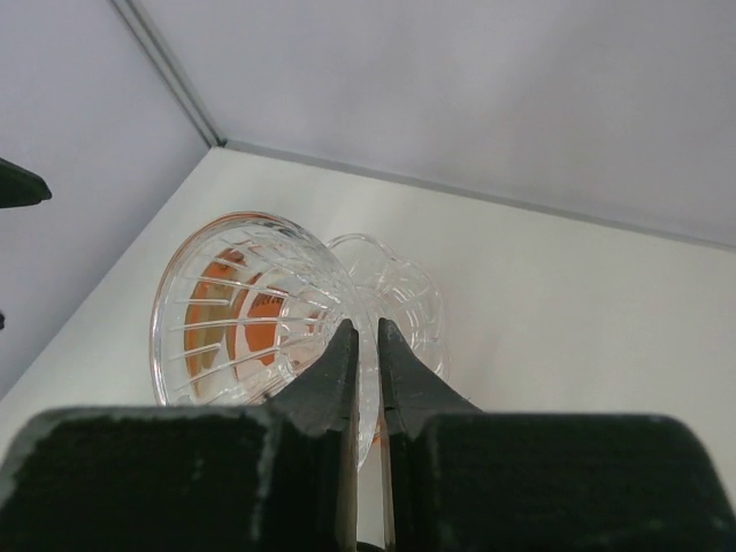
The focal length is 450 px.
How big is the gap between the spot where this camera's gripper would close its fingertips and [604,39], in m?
0.398

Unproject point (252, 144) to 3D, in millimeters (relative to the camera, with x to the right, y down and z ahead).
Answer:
(-223, -249, 829)

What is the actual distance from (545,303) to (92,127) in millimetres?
702

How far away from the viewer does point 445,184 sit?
2.217 feet

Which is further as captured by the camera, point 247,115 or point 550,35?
point 247,115

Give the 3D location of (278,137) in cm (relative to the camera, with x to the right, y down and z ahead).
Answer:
(-16.2, -24.3, 77.3)

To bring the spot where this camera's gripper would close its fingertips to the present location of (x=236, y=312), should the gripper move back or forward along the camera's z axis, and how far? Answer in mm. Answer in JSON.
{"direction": "forward", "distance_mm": 45}

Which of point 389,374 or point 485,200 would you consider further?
point 485,200

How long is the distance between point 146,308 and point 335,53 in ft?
1.476

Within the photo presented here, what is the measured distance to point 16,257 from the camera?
2.118 feet

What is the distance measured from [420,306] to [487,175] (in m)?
0.207

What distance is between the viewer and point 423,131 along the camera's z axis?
0.600 meters

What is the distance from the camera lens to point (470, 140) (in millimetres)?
574

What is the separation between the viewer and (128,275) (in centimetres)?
71.5

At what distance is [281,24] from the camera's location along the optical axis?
0.560 metres

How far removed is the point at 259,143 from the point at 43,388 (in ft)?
1.693

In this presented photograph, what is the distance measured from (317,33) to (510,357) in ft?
1.466

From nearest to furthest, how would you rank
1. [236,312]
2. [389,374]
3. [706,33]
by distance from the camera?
[389,374], [236,312], [706,33]

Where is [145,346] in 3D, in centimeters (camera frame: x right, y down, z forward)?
(-32.1, 9.6, 62.9)

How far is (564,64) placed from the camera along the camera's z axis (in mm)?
434

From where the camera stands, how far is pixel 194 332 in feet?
0.630

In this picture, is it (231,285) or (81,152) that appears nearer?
(231,285)

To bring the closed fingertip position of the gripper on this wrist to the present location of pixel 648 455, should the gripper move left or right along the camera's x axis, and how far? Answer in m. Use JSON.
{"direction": "right", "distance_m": 0.021}

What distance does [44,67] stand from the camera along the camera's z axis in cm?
60.7

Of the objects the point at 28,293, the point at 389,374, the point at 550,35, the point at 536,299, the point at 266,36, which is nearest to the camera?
the point at 389,374

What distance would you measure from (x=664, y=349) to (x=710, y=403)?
63 millimetres

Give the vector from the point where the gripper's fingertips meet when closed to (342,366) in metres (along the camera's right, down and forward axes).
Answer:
(-0.006, 0.003, -0.048)
